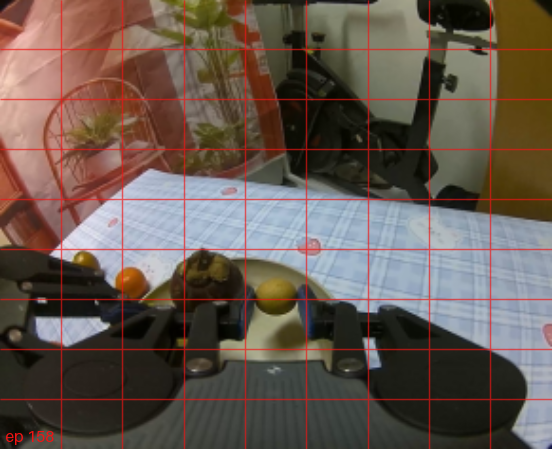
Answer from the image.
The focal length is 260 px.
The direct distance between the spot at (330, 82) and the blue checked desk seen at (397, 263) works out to 847mm.
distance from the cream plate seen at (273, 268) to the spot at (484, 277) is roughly 198mm
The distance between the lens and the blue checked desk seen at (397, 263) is 217mm.
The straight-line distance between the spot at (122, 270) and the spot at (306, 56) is 976mm.
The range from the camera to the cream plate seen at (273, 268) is 212mm.
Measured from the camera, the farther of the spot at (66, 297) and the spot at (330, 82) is the spot at (330, 82).
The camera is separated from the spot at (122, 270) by 243mm.
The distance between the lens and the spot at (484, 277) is 174mm.
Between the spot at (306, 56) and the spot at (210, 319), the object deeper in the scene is the spot at (306, 56).
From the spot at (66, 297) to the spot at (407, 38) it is 1149mm.
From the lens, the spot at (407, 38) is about 685mm away.
